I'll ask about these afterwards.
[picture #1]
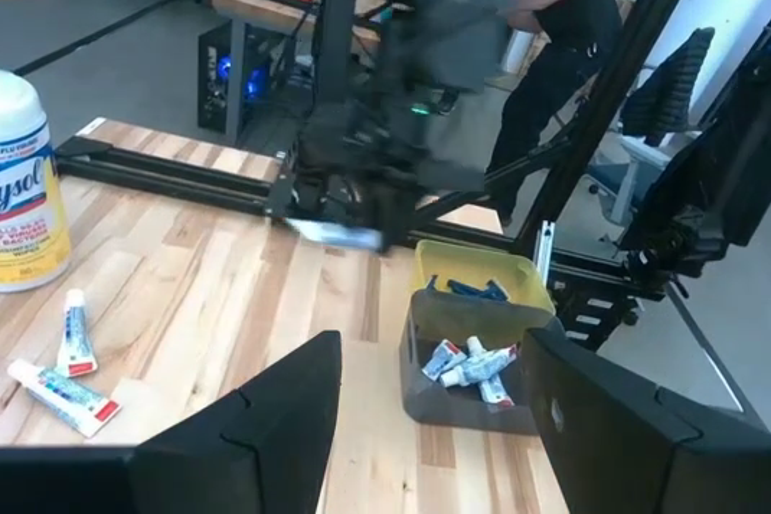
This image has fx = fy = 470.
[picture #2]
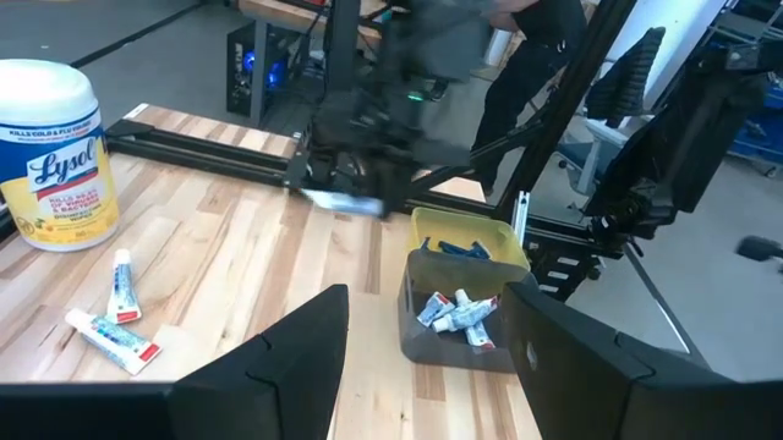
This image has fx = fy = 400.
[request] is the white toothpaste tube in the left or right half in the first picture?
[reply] Left
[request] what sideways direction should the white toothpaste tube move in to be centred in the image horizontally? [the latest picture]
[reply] Right
